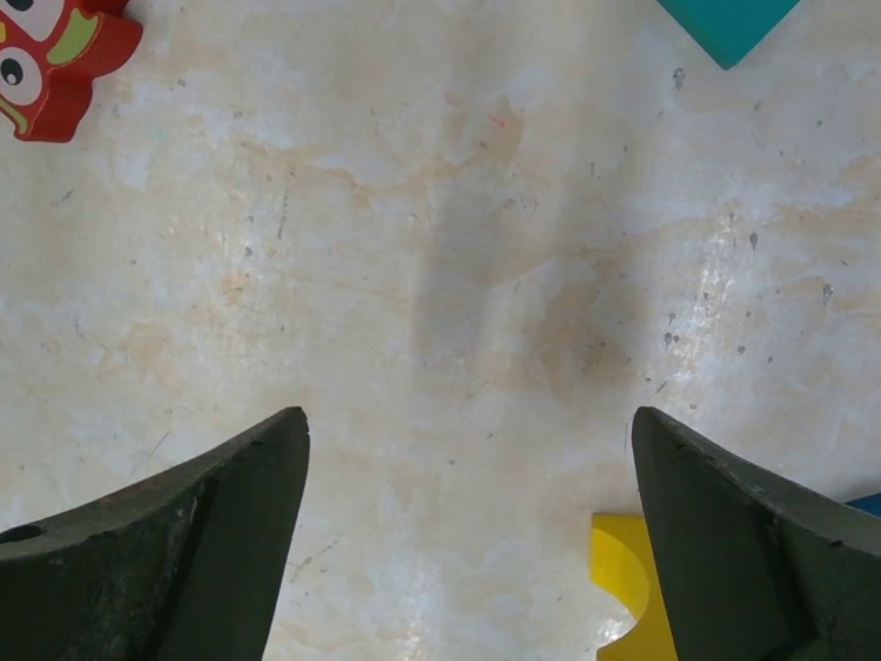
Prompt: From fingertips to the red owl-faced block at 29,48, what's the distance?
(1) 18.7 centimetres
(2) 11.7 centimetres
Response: (1) 18.7 centimetres

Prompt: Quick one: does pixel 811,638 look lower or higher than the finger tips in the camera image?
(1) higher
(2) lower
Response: (2) lower

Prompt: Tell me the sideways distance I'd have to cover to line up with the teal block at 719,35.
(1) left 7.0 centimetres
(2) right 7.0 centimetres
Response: (2) right 7.0 centimetres

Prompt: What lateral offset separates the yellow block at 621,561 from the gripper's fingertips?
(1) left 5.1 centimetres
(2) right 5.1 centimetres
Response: (2) right 5.1 centimetres

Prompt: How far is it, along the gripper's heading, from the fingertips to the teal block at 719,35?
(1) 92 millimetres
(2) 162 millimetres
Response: (1) 92 millimetres

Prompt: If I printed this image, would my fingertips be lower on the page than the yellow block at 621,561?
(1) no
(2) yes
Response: (1) no

